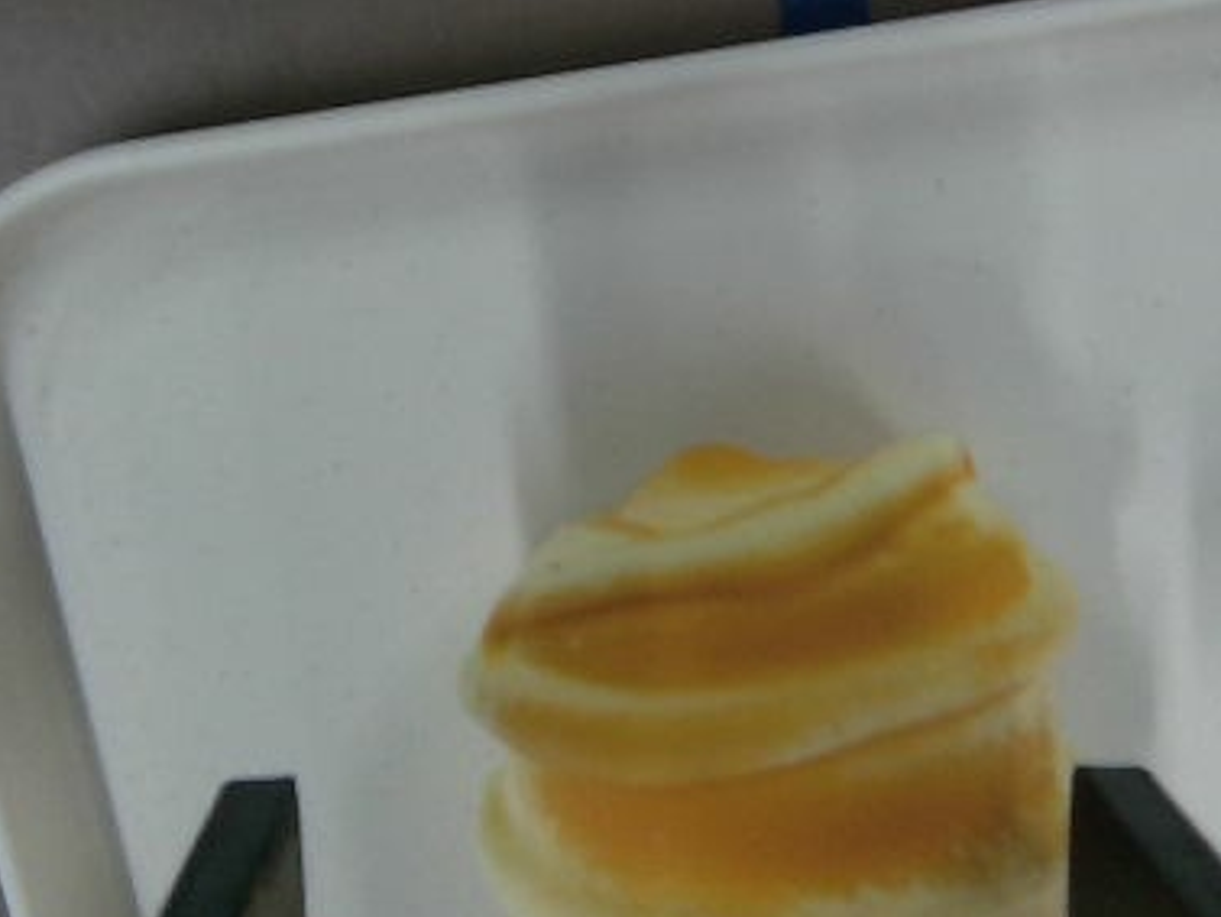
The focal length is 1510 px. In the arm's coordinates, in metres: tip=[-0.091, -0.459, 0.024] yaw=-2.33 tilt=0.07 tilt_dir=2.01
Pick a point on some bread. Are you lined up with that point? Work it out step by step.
Bread: pixel (772, 769)
Where the gripper would land: (677, 824)
Gap right in the image: about 0.009 m
Gap up in the image: about 0.013 m
Image right, in the arm's axes = (cos(yaw), sin(yaw)) = (cos(-2.33), sin(-2.33)) = (-0.688, -0.725)
Image up, in the arm's axes = (-sin(yaw), cos(yaw)) = (0.725, -0.688)
Move = gap right * image right + gap up * image up = 0.009 * (-0.688, -0.725) + 0.013 * (0.725, -0.688) = (0.003, -0.015) m
Goal = tip + move = (-0.091, -0.459) + (0.003, -0.015) = (-0.088, -0.474) m
Distance to move = sqrt(0.003^2 + (-0.015)^2) = 0.015 m
Lined up (within 0.02 m)? 0.015 < 0.02, so yes
